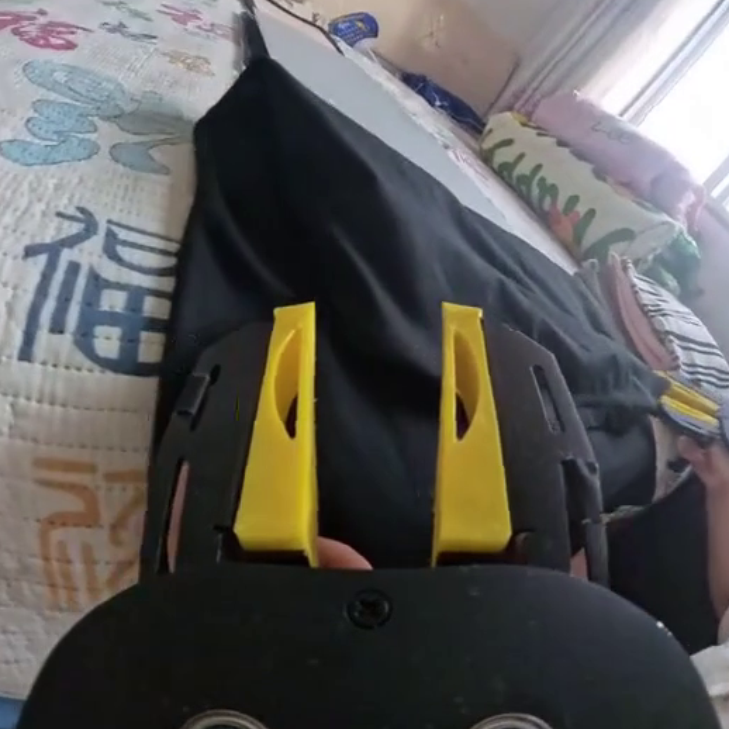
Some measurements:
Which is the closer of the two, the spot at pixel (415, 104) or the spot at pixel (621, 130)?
spot at pixel (621, 130)
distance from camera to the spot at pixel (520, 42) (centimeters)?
222
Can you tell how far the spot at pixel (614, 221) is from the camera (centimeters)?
115
